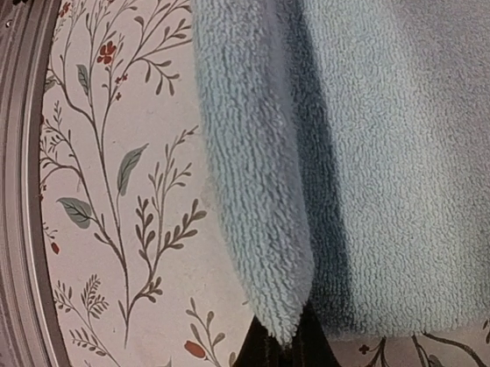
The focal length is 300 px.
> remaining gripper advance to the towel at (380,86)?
around 39 mm
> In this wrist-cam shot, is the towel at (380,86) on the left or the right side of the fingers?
right
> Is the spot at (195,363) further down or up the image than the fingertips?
down
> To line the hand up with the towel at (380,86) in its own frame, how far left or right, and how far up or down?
34 mm right and 66 mm up
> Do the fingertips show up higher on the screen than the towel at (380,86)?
no
